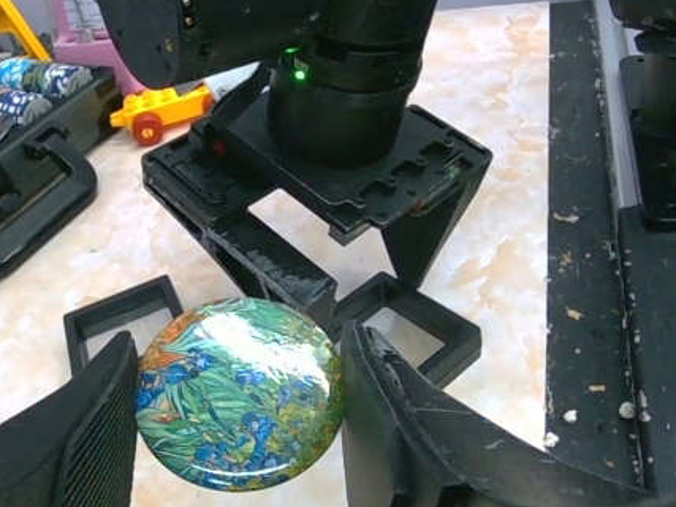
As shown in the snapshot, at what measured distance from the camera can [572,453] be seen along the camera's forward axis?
33.0 cm

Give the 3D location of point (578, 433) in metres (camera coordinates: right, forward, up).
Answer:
(0.112, 0.337, -0.085)

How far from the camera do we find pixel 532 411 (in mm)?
331

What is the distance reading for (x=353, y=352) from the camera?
133mm

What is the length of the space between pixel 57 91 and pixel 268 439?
52.4cm

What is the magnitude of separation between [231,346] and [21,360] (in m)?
0.324

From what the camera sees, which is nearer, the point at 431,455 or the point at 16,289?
the point at 431,455

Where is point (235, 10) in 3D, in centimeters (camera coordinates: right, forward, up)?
(-2.9, 18.8, 6.7)

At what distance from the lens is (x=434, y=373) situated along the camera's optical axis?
1.116ft

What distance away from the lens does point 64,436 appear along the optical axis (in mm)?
83

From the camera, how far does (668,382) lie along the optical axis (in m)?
0.331

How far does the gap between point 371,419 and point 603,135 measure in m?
0.446

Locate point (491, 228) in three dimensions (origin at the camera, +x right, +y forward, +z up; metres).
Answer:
(0.092, 0.435, 0.015)

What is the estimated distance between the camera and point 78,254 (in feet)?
1.569

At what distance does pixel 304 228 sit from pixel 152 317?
0.117 m

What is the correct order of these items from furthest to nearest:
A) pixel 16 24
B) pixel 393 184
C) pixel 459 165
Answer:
pixel 16 24, pixel 459 165, pixel 393 184

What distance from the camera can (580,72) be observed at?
0.574 meters

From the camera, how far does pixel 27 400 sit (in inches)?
14.79

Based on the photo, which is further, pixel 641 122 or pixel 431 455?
pixel 641 122

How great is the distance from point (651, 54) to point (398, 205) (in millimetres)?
238

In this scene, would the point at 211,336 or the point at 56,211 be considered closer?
the point at 211,336

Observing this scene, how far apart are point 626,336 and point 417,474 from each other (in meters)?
0.322

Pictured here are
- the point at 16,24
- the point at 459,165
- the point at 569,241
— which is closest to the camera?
the point at 459,165
